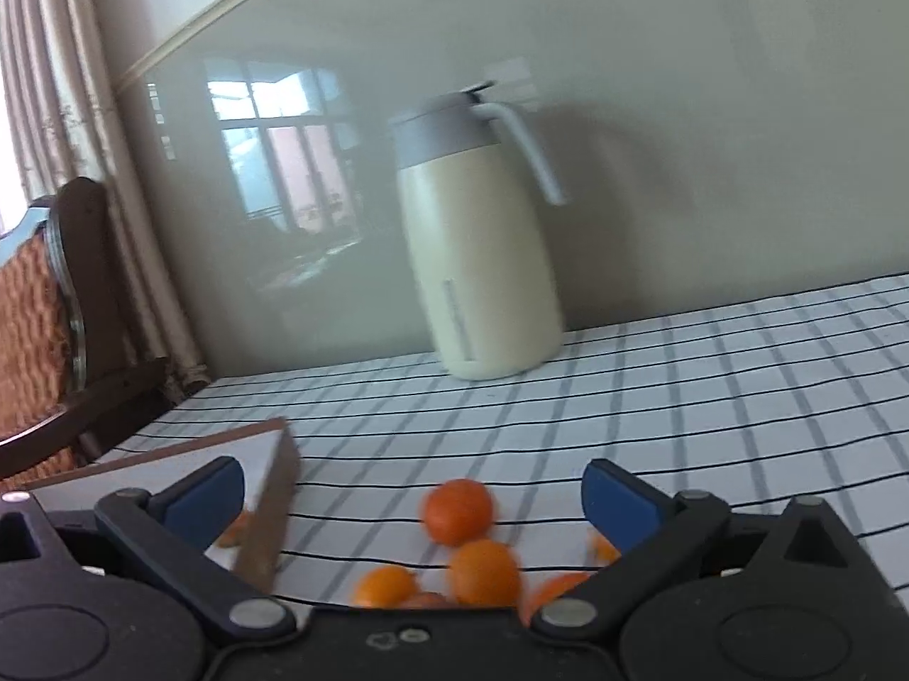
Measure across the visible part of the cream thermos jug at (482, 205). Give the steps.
Physical size ≈ 26.5 cm
Edges: (459, 92), (517, 372)
Size in the image = √((517 − 459)² + (372 − 92)²) = 286 px
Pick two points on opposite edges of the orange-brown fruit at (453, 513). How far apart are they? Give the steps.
Physical size ≈ 4.0 cm
Edges: (424, 524), (492, 499)
Size in the image = √((492 − 424)² + (524 − 499)²) = 72 px
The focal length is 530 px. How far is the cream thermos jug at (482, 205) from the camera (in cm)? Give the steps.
Depth = focal length × physical size / size in the image = 530 × 26.5 / 286 = 49.1 cm
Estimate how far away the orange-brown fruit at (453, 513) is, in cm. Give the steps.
Depth = focal length × physical size / size in the image = 530 × 4.0 / 72 = 29.4 cm
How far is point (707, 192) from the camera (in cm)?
48.2
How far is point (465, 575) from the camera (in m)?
0.218
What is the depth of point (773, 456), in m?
0.255
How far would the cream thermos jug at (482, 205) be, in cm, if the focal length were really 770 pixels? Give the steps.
Depth = focal length × physical size / size in the image = 770 × 26.5 / 286 = 71.3 cm
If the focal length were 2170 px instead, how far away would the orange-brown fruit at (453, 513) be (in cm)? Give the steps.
Depth = focal length × physical size / size in the image = 2170 × 4.0 / 72 = 120.6 cm
